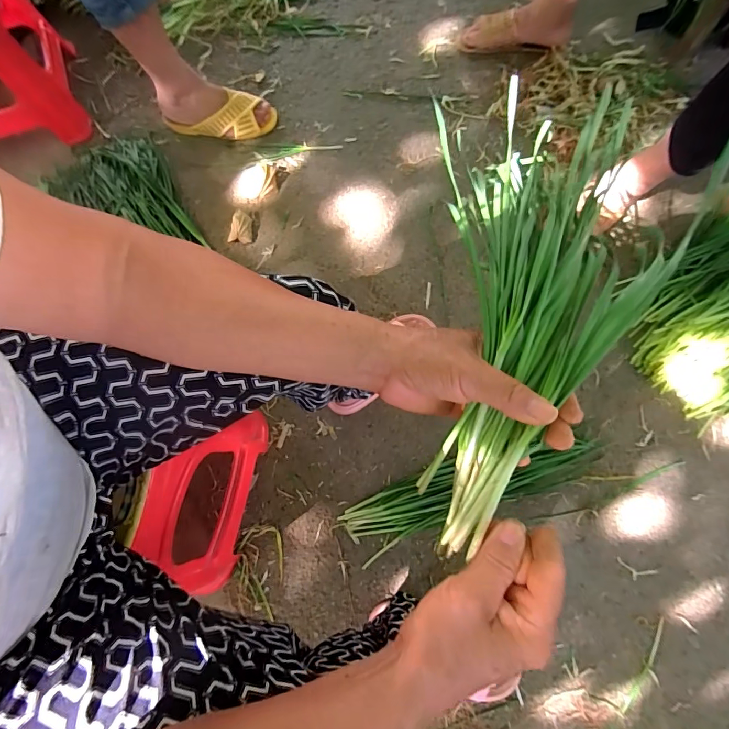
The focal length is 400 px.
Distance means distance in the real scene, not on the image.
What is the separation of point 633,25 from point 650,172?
18.56 inches

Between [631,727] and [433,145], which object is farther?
[433,145]

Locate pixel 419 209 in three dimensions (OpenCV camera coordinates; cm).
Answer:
(10.9, -31.1, 82.2)

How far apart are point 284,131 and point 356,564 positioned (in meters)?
0.865

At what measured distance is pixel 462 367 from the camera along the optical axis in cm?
25.4

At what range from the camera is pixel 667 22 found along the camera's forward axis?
84.6cm

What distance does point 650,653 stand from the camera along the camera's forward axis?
25.30 inches

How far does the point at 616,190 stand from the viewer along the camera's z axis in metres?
0.748

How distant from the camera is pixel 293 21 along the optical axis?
3.050 ft

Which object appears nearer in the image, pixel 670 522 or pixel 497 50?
pixel 670 522

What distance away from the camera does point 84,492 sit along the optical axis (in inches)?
13.51

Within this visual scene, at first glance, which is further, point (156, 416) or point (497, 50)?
point (497, 50)

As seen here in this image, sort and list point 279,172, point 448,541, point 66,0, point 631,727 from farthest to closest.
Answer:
point 66,0 > point 279,172 > point 631,727 > point 448,541

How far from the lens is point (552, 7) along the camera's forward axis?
2.730 feet

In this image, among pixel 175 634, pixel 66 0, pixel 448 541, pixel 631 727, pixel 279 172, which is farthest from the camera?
pixel 66 0

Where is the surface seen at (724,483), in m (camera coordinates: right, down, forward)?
(0.630, 0.209, 0.705)

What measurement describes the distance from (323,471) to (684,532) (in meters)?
0.629

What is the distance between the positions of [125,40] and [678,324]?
41.60 inches

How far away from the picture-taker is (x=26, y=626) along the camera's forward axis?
0.292 metres

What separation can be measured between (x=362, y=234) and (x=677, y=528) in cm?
77.5

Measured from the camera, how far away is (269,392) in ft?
1.116

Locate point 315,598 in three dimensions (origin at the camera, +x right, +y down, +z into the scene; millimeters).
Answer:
(-83, 391, 667)

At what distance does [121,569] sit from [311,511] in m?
0.366
